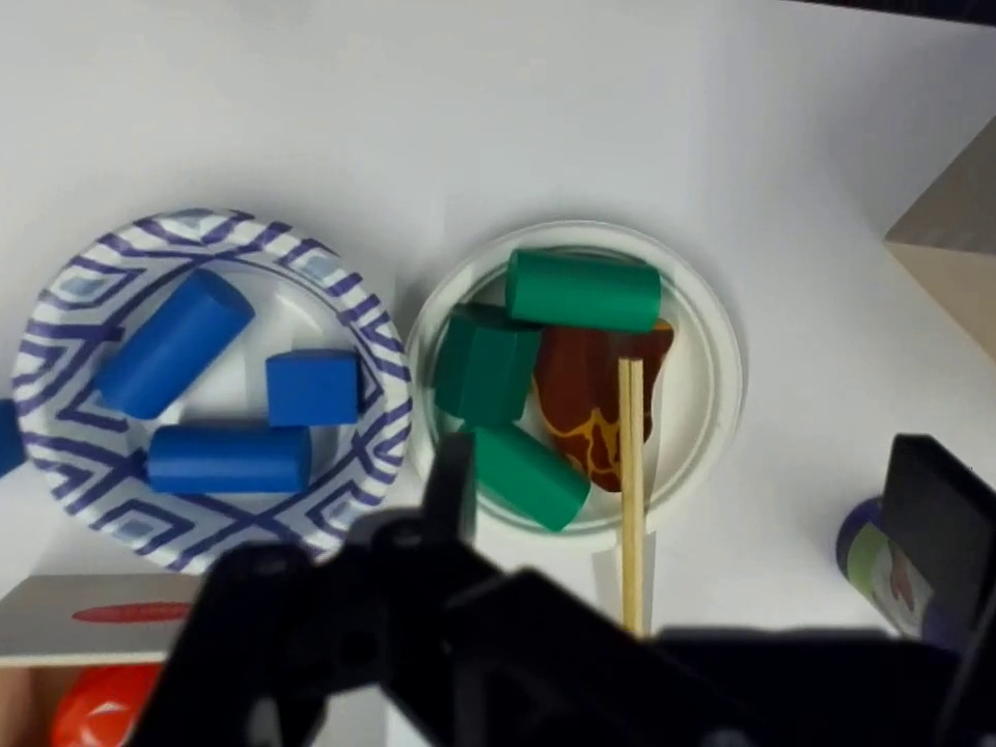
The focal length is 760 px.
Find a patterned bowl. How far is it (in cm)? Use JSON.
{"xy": [310, 299], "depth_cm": 32.0}
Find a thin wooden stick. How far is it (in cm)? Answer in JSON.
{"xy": [629, 366], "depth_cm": 30.9}
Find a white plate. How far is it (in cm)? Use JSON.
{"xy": [698, 387], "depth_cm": 35.7}
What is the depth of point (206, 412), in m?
0.333
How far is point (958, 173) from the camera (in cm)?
33.6
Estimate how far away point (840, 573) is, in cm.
39.6
